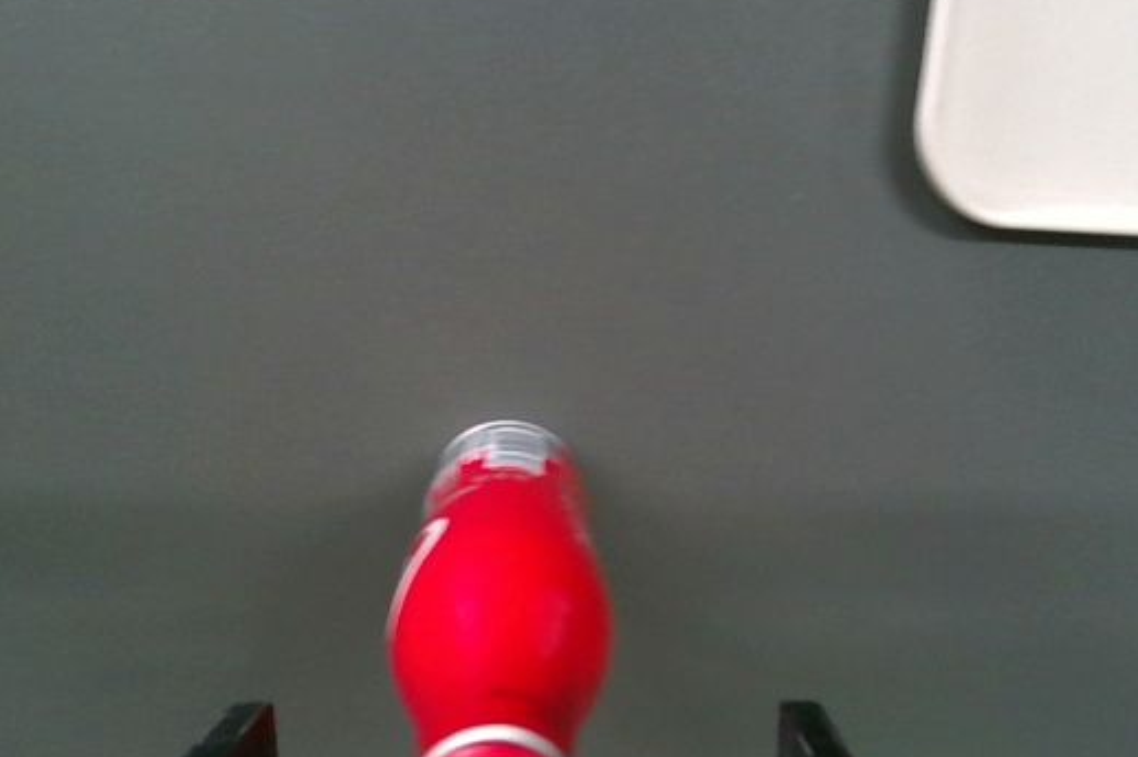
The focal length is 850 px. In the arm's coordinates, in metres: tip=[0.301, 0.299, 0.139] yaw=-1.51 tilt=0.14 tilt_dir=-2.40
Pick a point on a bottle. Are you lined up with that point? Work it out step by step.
Bottle: pixel (498, 654)
Where the gripper would land: (516, 670)
Error right in the picture ≈ -0.003 m
Error up in the picture ≈ 0.001 m
Picture right, in the arm's axes = (cos(yaw), sin(yaw)) = (cos(-1.51), sin(-1.51)) = (0.061, -0.998)
Picture up, in the arm's axes = (-sin(yaw), cos(yaw)) = (0.998, 0.061)
Move = error right · picture right + error up · picture up = -0.003 · (0.061, -0.998) + 0.001 · (0.998, 0.061) = (0.001, 0.003) m
New position = tip + move = (0.301, 0.299) + (0.001, 0.003) = (0.302, 0.302) m
Distance to move = √(0.001² + 0.003²) = 0.003 m
Lined up (within 0.02 m)? 0.003 < 0.02, so yes
